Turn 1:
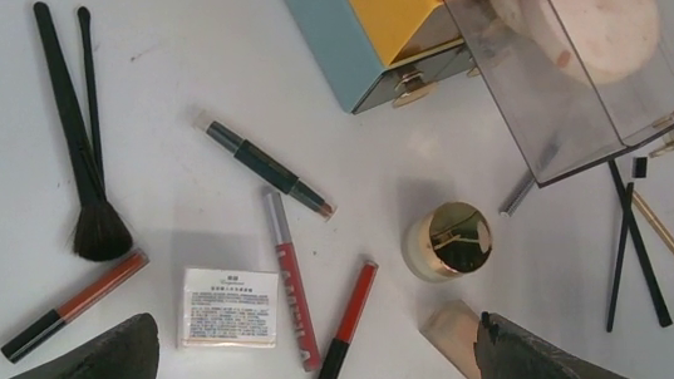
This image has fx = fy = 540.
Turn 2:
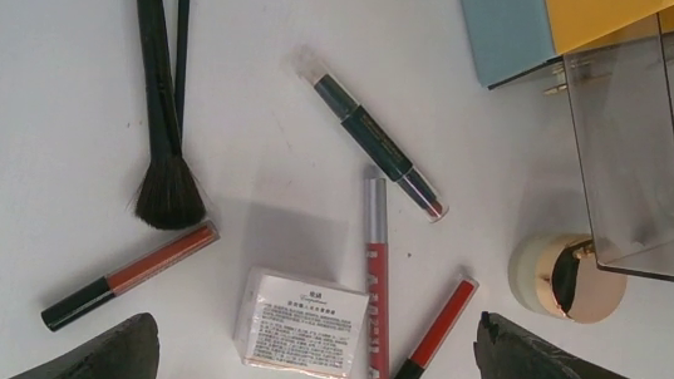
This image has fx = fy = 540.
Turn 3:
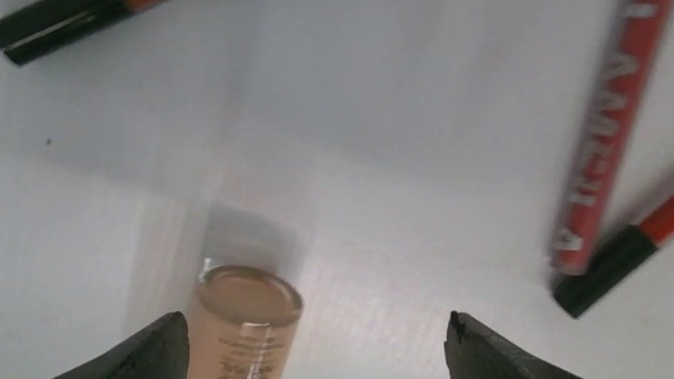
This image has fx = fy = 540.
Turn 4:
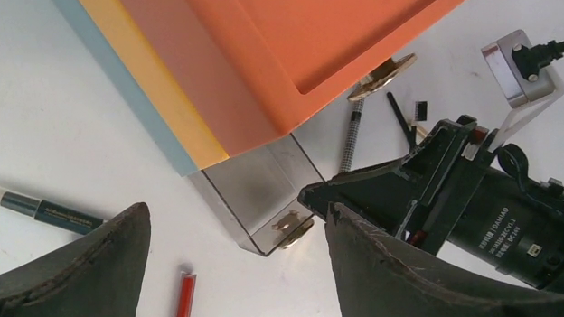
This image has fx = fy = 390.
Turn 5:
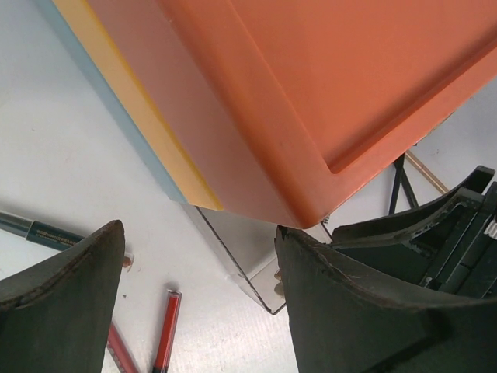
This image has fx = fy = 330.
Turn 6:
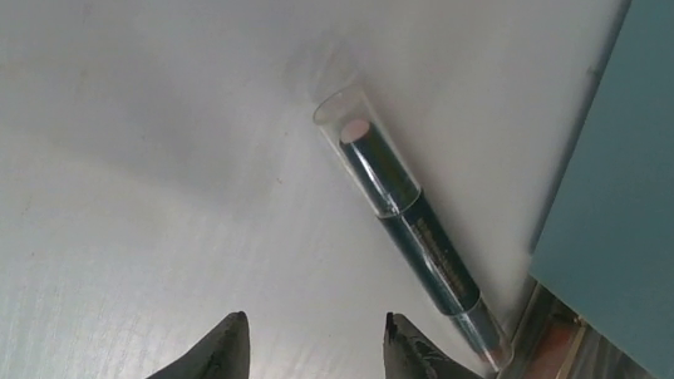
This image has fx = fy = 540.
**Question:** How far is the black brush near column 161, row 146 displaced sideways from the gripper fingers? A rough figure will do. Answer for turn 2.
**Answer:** 9 centimetres to the left

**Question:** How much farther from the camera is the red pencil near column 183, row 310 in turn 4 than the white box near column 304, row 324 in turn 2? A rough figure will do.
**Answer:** 5 centimetres

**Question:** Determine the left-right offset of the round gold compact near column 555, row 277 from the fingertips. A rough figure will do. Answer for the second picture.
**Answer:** 14 centimetres to the right

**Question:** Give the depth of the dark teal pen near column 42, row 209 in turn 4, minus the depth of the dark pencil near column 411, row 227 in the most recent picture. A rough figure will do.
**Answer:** 12 centimetres

